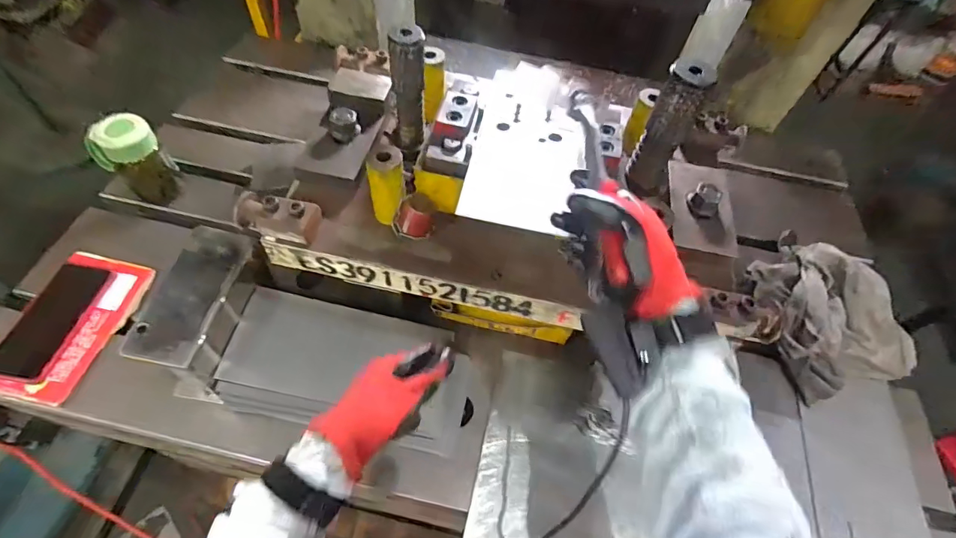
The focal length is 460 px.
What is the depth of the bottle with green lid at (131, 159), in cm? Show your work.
Opposite edges: (89, 125), (178, 196)
Actual size ≈ 16.9 cm
Size in the image = √((178 − 89)² + (196 − 125)²) = 114 px
Depth = focal length × actual size / size in the image = 460 × 16.9 / 114 = 68.2 cm
